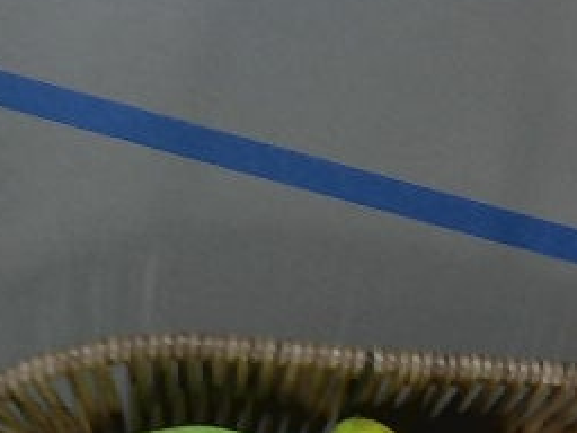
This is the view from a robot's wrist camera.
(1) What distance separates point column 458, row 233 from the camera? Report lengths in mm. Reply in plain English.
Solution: In this image, the depth of point column 458, row 233 is roughly 309mm.
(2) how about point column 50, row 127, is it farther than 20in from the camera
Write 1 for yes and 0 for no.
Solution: 0
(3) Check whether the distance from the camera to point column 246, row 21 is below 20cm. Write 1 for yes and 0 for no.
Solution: 0
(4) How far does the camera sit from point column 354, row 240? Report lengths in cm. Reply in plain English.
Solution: Point column 354, row 240 has a depth from the camera of 30.4cm.
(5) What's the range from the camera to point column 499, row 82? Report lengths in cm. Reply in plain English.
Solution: From where the picture was taken, point column 499, row 82 is about 31.2cm away.
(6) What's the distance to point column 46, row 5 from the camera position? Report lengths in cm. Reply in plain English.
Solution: The range from the camera to point column 46, row 5 is 29.3cm.
